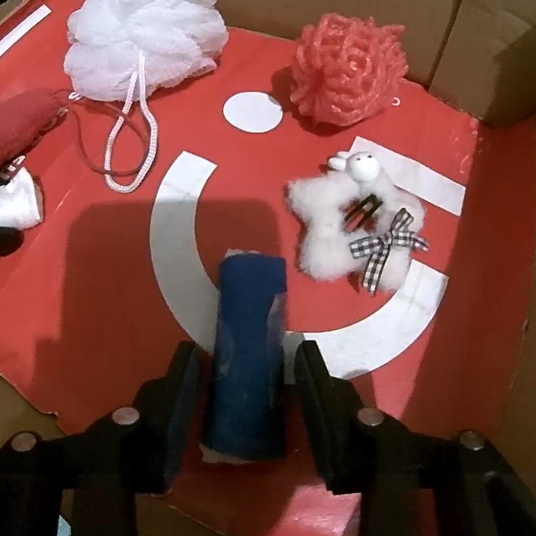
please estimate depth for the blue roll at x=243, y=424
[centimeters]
It's 10.3 centimeters away.

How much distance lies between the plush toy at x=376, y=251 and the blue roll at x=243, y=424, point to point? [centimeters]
About 8.0 centimeters apart.

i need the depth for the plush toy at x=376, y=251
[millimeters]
About 129 millimeters from the camera.

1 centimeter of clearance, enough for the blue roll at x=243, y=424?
Nope.

